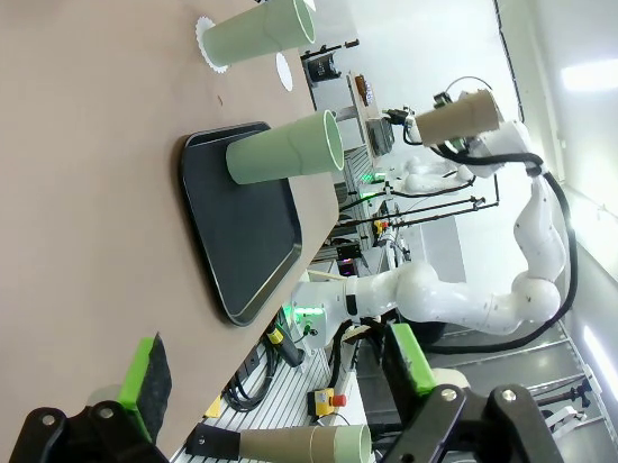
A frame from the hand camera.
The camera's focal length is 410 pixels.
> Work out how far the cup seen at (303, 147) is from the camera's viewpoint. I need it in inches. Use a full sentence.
The cup seen at (303, 147) has a depth from the camera of 21.1 inches.
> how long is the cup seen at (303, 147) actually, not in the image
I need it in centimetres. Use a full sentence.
The span of the cup seen at (303, 147) along its longest direction is 16.8 centimetres.
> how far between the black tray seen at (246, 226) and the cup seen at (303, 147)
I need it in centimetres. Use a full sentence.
The distance separating the black tray seen at (246, 226) and the cup seen at (303, 147) is roughly 15.7 centimetres.
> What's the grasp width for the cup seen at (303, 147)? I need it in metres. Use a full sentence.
The cup seen at (303, 147) is approximately 0.070 metres in width.
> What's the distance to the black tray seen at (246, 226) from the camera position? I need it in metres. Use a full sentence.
The black tray seen at (246, 226) has a depth from the camera of 0.613 metres.
